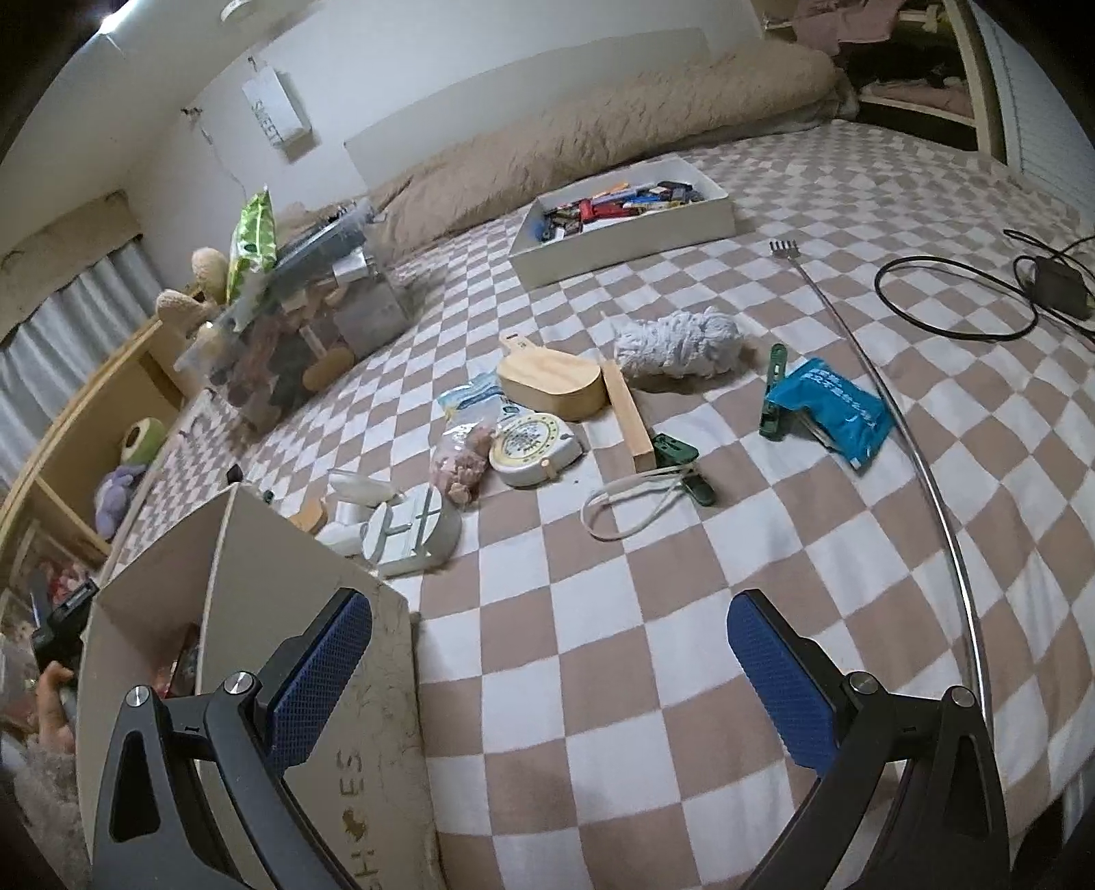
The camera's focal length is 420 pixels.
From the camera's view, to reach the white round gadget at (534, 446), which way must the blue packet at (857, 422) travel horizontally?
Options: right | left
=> left
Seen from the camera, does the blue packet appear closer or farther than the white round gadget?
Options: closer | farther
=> closer
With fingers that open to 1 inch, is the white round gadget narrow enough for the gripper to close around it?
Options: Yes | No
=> No
